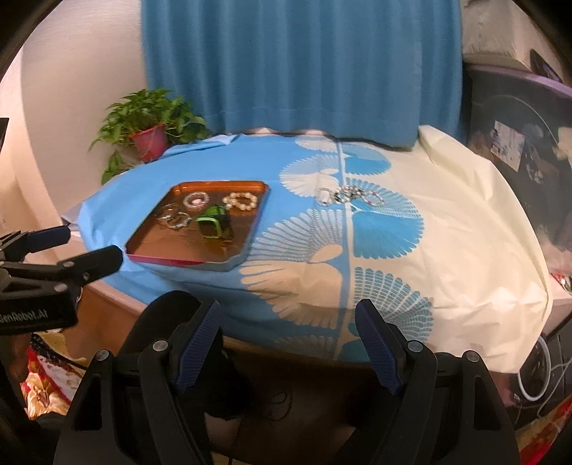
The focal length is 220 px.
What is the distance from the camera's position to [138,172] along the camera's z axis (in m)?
0.542

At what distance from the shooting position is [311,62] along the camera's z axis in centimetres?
57.8

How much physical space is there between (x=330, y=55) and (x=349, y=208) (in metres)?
0.566

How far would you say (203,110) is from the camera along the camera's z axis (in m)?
0.708

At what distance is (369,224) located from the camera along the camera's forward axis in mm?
372

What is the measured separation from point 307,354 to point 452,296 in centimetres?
28.5

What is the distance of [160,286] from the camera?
35.3cm

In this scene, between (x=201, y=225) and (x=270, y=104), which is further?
(x=270, y=104)

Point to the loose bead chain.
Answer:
(352,195)

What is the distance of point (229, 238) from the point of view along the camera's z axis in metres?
0.360

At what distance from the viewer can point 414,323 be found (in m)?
0.274

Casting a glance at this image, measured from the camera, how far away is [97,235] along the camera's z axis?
0.371 meters

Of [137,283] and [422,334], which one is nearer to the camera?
[422,334]

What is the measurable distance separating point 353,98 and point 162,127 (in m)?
0.673

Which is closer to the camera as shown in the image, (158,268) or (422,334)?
(422,334)

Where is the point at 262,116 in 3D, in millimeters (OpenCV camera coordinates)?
(-97, -495, 766)

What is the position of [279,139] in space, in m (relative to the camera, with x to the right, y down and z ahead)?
(-0.027, -0.381, 0.755)

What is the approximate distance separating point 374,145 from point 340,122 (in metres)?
0.157

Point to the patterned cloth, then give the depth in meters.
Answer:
(447, 229), 0.355 meters
